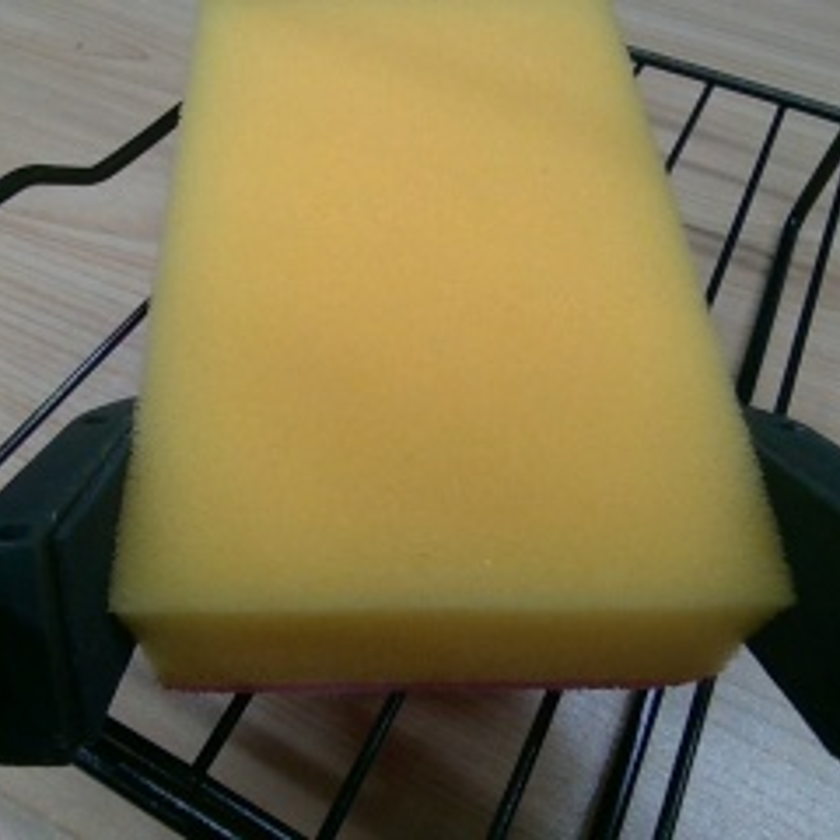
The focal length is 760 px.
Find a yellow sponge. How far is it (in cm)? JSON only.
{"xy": [446, 495], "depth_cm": 7.3}
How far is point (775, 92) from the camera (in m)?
0.18
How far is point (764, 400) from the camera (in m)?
0.17
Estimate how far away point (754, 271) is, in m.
0.19
